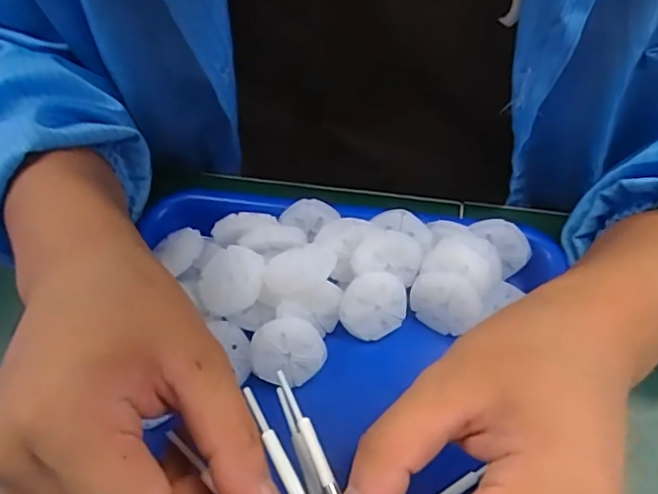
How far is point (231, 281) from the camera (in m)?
0.289
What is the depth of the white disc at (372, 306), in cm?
29.5
